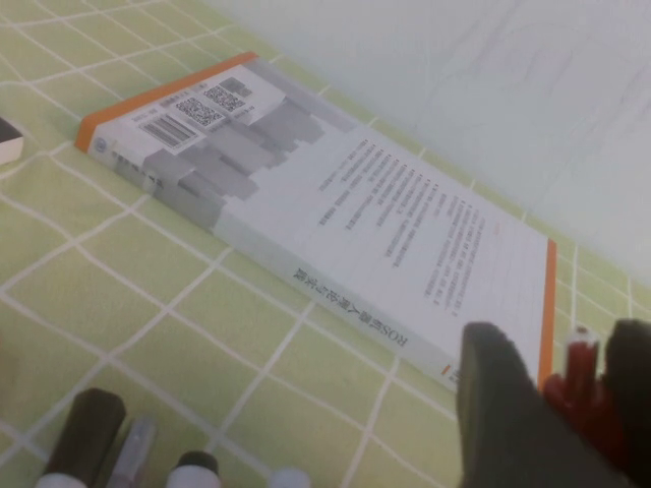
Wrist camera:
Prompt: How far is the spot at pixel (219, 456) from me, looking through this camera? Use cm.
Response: 21.3 centimetres

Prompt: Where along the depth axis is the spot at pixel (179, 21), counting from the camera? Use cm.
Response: 48.5 centimetres

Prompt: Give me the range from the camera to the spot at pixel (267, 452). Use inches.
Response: 8.7 inches

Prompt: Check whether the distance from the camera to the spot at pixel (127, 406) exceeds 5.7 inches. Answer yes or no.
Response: yes

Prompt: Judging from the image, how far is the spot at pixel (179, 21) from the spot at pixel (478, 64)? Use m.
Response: 0.237 metres

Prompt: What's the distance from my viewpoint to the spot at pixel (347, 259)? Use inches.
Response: 12.2 inches

